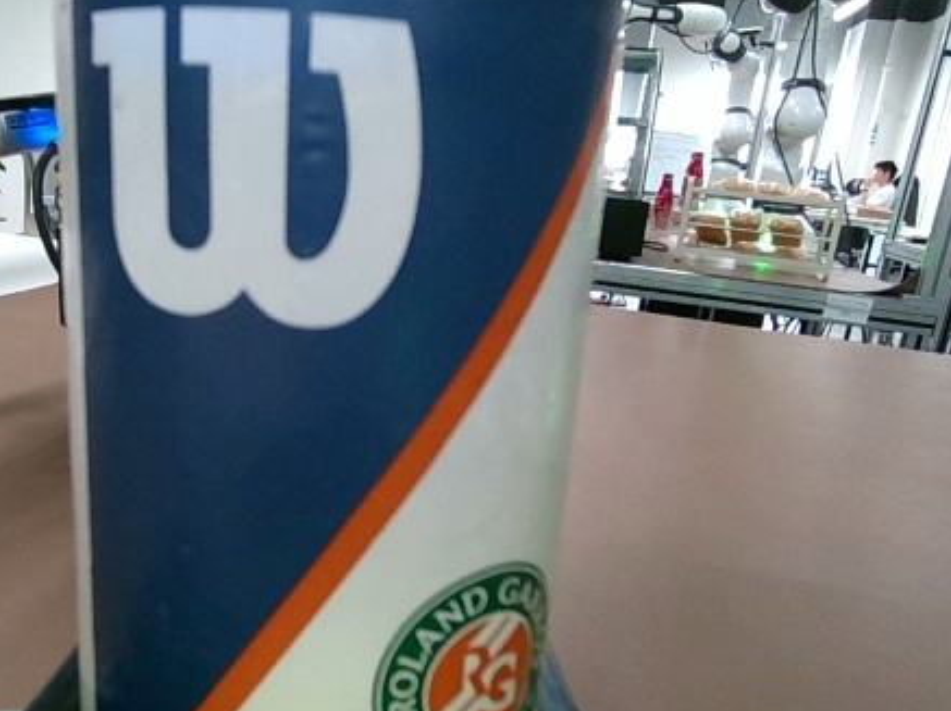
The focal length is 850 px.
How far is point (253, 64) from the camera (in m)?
0.072
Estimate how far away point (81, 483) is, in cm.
9.6
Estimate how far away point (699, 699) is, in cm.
30.6
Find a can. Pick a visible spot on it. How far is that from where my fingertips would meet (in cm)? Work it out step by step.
Where the fingertips would meet: at (317, 697), depth ≈ 16.4 cm
Can: at (336, 53), depth ≈ 7.1 cm
Ahead = object depth - fingertip depth = 7.1 - 16.4 = -9.3 cm
Right of the fingertips ≈ 0.7 cm
Down from the fingertips ≈ -9.0 cm
Total distance = √(ahead² + right² + down²) = √((-9.3)² + 0.7² + (-9.0)²) = 13.0 cm
